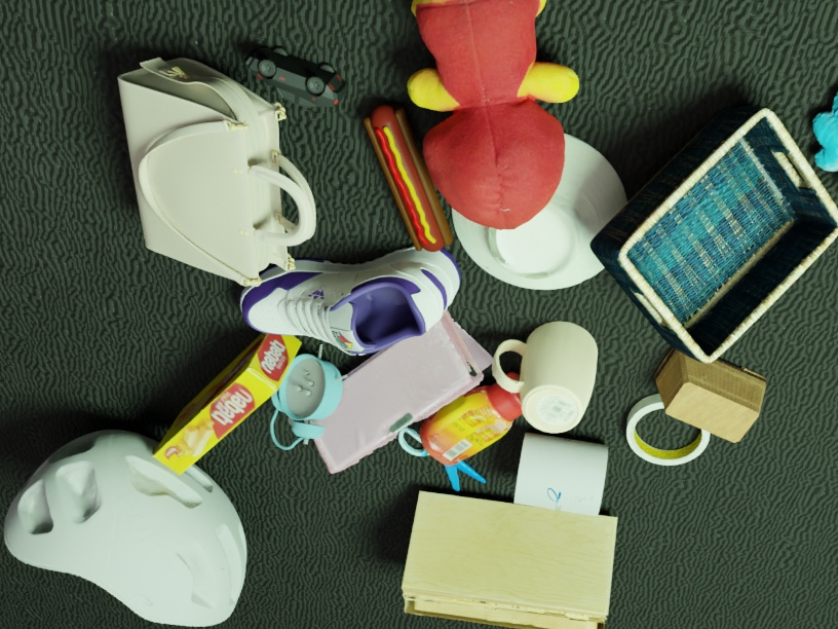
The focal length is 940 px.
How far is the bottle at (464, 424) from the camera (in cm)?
106.5
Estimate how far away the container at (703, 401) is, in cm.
101.1
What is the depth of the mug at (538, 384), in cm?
99.3
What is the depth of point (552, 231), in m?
0.886
